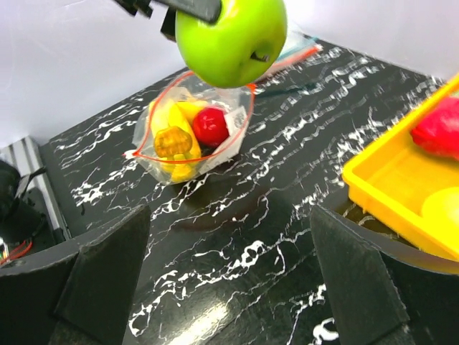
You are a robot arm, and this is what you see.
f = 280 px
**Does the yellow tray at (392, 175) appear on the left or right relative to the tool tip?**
right

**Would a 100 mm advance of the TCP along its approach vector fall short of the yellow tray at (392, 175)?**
Yes.

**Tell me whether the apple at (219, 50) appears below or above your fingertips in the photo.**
Above.

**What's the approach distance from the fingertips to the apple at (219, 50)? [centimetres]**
9.6

